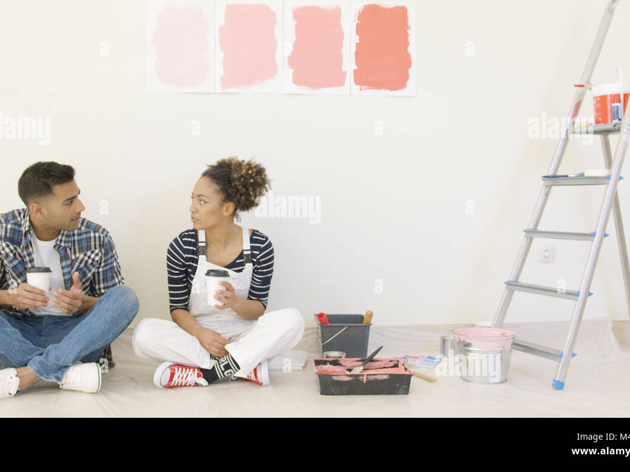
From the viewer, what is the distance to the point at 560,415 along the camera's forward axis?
6.56 ft

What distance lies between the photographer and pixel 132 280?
112 inches

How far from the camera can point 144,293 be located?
2.86m

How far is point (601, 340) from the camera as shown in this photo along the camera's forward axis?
10.2 ft

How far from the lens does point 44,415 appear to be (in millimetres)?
1850

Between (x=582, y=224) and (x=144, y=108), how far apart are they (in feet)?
7.75

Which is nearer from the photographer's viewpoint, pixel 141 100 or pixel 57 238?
pixel 57 238

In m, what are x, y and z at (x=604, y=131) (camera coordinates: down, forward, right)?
(-0.47, 2.70, 1.28)

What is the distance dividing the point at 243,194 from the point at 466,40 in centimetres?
151

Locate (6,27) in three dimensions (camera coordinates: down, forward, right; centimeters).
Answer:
(-99, 275, -146)

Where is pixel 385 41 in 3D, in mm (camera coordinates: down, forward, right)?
(-981, 3016, 355)

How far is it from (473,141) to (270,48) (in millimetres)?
1152

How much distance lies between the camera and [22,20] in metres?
2.76

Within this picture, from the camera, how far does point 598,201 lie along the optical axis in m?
3.24

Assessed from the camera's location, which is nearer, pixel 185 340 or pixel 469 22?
pixel 185 340

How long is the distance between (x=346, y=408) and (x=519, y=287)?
1065 mm

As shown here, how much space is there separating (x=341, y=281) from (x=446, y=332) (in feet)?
1.98

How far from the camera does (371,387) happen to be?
2201 mm

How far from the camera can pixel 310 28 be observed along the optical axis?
117 inches

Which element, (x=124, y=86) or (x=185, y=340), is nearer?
(x=185, y=340)

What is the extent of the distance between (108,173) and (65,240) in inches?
24.1
